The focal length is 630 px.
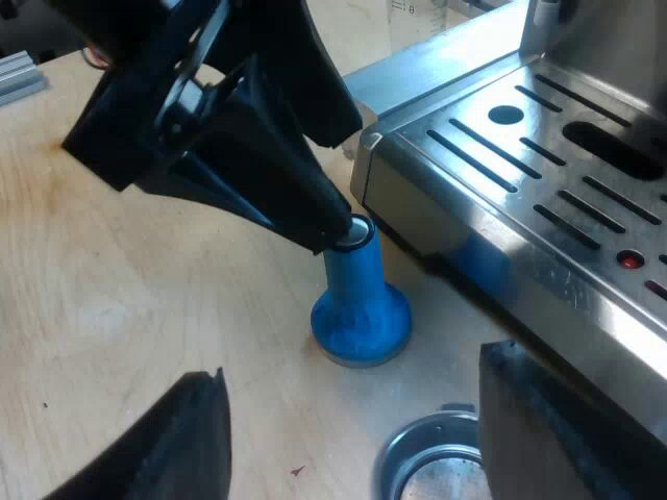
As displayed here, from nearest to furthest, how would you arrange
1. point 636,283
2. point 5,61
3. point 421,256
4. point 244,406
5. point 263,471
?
1. point 636,283
2. point 263,471
3. point 244,406
4. point 421,256
5. point 5,61

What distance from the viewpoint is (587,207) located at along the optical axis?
0.958 ft

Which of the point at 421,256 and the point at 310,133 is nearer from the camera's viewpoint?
the point at 310,133

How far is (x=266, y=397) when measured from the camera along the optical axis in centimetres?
30.7

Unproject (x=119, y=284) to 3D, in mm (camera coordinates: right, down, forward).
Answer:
(-130, 14, 371)

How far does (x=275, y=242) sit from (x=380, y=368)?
11.2cm

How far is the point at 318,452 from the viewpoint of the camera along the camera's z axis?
0.285 metres

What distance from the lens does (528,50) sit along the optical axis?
0.389 metres

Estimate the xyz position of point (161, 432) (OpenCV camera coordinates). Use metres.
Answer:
(-0.026, 0.024, 0.091)

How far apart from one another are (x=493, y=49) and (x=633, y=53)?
9.6 cm

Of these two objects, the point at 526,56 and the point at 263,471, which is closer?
the point at 263,471

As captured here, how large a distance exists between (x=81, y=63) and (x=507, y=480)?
22.40 inches

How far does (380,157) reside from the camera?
0.343 metres

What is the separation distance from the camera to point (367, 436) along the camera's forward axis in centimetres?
28.7

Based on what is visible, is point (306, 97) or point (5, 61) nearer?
point (306, 97)

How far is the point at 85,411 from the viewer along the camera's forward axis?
31.3 centimetres

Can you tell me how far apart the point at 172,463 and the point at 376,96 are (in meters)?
0.325

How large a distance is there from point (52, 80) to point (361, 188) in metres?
0.336

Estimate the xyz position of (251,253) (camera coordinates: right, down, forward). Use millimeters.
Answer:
(-54, -4, 377)

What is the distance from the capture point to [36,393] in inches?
12.75

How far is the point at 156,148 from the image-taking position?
0.616 feet

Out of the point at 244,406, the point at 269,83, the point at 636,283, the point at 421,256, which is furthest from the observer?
the point at 421,256

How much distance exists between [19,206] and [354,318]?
0.266 m
